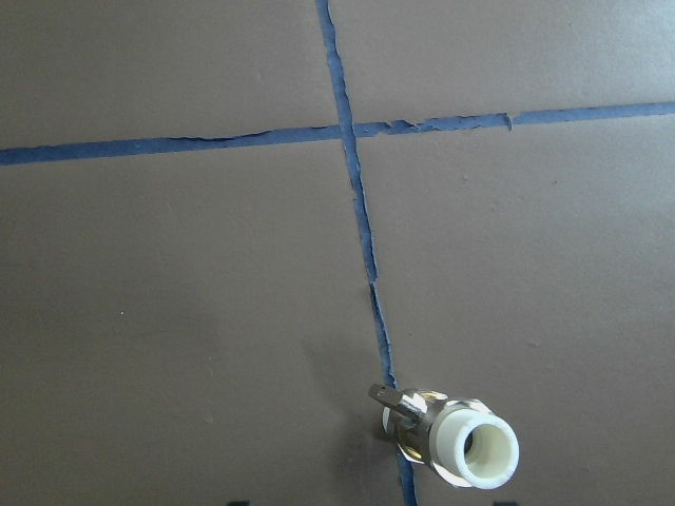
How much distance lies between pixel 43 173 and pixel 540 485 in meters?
0.373

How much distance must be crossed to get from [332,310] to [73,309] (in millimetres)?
153

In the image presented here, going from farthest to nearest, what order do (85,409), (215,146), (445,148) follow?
(445,148) > (215,146) > (85,409)

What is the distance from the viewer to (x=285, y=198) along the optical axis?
0.320 m

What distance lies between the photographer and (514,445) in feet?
0.747

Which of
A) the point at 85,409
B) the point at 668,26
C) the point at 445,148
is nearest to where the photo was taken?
the point at 85,409

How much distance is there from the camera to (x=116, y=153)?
299mm

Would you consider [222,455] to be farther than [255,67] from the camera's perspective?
No

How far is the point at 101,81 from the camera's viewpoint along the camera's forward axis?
304 mm

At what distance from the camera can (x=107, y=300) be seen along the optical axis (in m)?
0.286

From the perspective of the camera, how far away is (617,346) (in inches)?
14.19

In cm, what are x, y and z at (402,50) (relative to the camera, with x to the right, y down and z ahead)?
(4.7, -15.0, 35.6)

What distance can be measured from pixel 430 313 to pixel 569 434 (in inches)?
5.14

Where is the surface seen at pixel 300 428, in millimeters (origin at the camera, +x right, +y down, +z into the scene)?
(-23, 106, 300)

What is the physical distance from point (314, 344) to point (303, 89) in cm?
17.1

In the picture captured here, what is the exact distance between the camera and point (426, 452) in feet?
0.791

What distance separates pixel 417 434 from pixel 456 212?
161 millimetres

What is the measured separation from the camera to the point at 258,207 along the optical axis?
31.5 centimetres

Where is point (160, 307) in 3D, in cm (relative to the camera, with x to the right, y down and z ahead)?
(-10.5, 3.1, 29.2)

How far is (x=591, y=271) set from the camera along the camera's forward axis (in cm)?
36.5

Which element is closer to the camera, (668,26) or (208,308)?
(208,308)

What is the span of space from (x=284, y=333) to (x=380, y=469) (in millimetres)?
104
